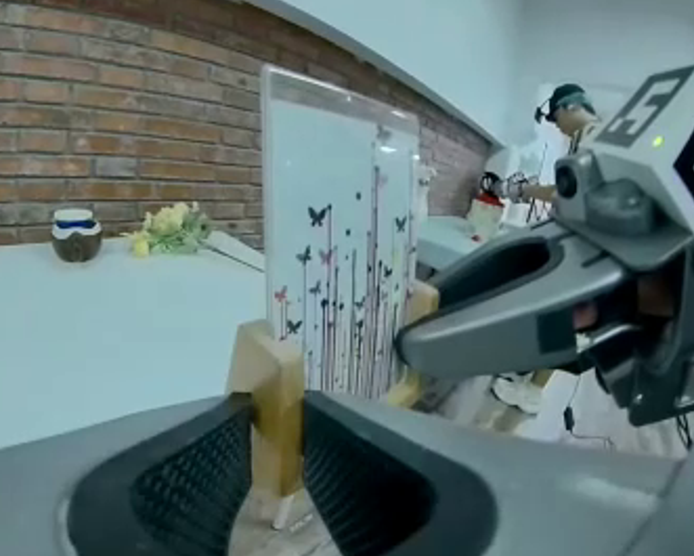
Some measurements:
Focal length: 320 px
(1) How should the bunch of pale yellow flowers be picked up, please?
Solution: Gently, by the stems.
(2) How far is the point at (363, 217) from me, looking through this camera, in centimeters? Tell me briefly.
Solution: That's 13.2cm.
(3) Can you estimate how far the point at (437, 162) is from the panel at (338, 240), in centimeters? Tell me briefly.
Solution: Approximately 206.2cm.
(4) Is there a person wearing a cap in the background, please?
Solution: Yes, a person in a dark cap is in the background.
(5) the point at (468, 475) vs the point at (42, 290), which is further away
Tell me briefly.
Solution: The point at (42, 290) is deeper.
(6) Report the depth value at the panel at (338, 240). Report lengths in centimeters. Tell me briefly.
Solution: The camera is 12.5cm from the panel at (338, 240).
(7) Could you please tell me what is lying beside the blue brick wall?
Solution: The brick wall is actually reddish-brown; flowers.
